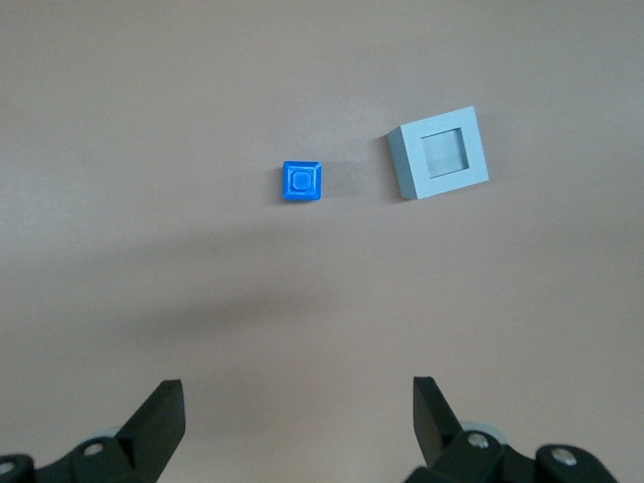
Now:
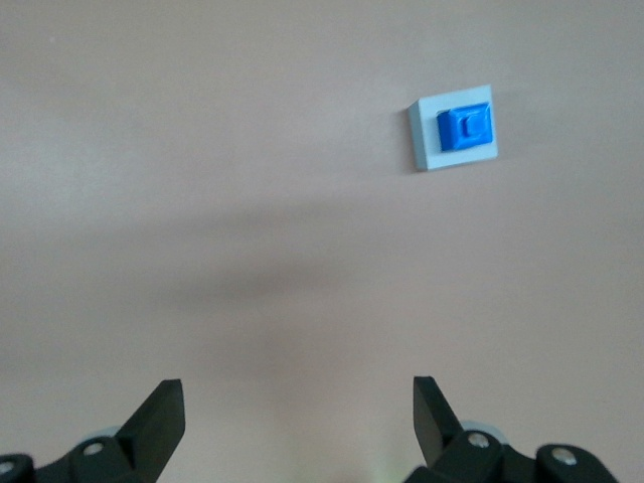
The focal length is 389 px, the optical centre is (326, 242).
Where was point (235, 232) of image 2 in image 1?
[200, 272]
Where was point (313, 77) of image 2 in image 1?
[284, 100]
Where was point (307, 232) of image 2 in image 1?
[281, 269]
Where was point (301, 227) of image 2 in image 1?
[274, 264]
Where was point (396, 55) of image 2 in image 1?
[373, 77]
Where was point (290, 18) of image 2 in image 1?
[257, 37]
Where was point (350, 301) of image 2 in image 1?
[331, 343]
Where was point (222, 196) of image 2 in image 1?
[185, 232]
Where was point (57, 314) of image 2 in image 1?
out of view
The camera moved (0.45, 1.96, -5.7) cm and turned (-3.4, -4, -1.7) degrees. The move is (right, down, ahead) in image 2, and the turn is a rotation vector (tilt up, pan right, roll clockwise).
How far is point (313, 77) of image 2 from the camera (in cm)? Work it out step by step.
Same point in image 1: (284, 100)
Lens distortion: small
Without the rotation = (284, 100) rotated by (3.4, 4, 1.7) degrees = (315, 73)
Shift in y = 73 - 77 = -4 px, too small to triangulate
Depth by eye: about 56.8 cm
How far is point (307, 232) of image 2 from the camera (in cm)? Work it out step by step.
Same point in image 1: (281, 269)
Lens distortion: small
Without the rotation = (281, 269) rotated by (3.4, 4, 1.7) degrees = (308, 245)
Shift in y = 245 - 232 = 13 px
Pixels from centre = 245 - 242 = 3 px
Depth = (focal length * move down - pixels from centre * move ahead) / shift = (389 * 1.96 - 3 * (-5.7)) / 13 = (762.44 - (-17.1)) / 13 = 779.54 / 13 = 60.0 cm
